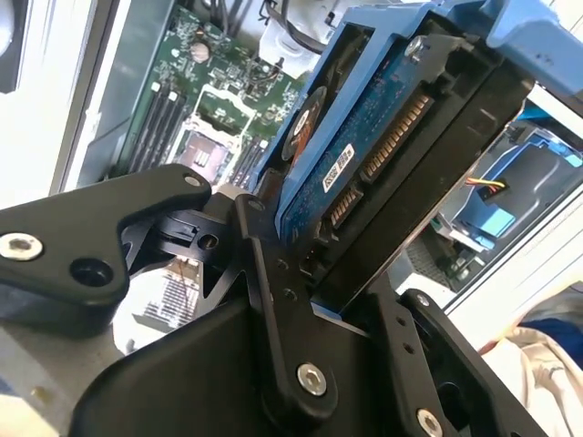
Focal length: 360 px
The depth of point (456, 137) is 8.4 centimeters.
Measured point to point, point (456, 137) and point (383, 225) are 2.8 centimeters apart.
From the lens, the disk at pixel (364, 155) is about 9.6 centimeters away.
